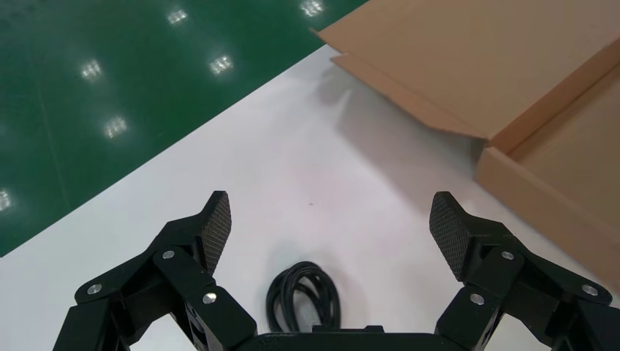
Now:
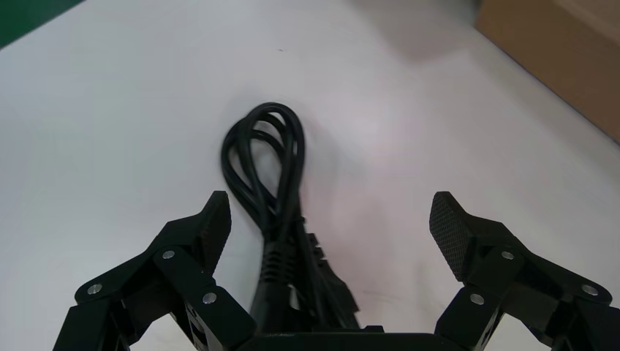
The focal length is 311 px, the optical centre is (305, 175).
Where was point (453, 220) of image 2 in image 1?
on the gripper
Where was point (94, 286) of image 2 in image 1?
on the gripper
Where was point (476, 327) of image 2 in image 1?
on the gripper
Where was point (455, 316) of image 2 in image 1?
on the gripper
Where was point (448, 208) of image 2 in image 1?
on the gripper
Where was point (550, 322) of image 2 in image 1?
on the gripper
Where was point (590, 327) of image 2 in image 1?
on the gripper
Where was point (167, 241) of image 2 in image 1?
on the gripper
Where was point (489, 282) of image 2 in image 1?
on the gripper
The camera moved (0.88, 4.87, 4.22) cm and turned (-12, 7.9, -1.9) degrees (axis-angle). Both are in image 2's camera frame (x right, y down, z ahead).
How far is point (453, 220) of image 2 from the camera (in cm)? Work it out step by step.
In image 1: it moves with the camera, so can't triangulate
Estimated depth ≈ 13.0 cm
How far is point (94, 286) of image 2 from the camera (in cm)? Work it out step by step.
In image 1: it moves with the camera, so can't triangulate
Estimated depth ≈ 9.2 cm
